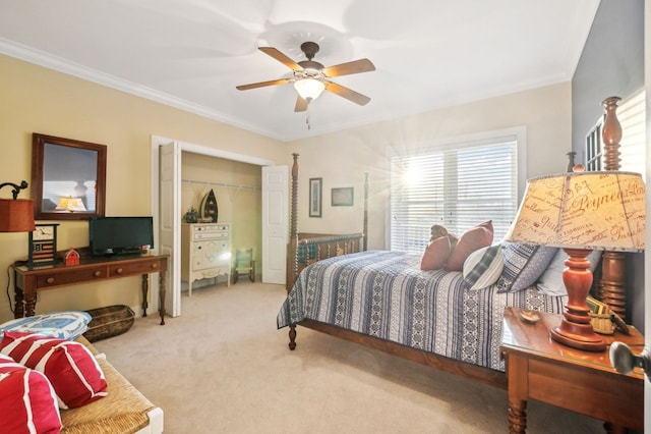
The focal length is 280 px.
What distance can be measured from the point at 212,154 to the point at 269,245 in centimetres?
176

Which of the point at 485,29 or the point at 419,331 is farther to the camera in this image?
the point at 485,29

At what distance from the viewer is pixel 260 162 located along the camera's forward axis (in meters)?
4.87

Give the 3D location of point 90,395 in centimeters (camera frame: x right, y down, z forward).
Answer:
(-84, 64, 101)

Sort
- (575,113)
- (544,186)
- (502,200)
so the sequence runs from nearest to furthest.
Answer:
1. (544,186)
2. (575,113)
3. (502,200)

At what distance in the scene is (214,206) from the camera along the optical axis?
4629mm

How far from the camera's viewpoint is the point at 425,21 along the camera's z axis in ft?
7.17

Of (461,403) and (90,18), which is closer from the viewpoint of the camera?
(461,403)

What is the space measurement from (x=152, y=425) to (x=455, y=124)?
3.96 m

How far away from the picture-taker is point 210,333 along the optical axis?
9.34 feet

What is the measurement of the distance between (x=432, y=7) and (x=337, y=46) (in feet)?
2.69

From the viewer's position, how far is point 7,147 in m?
2.51

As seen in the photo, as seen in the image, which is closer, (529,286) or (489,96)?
(529,286)

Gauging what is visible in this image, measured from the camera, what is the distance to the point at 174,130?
367cm

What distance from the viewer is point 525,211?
3.67 feet

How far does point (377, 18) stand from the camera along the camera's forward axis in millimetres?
2146

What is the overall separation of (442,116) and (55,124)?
14.1 ft

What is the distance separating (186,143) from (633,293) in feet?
14.1

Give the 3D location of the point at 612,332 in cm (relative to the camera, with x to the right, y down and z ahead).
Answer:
(119, 48, 117)

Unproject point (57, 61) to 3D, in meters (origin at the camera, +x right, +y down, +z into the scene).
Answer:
(-2.58, -1.49, 2.71)

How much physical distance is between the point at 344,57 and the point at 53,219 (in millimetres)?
3217

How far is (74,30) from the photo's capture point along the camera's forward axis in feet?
7.55

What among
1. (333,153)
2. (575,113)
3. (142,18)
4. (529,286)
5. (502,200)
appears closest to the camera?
(529,286)
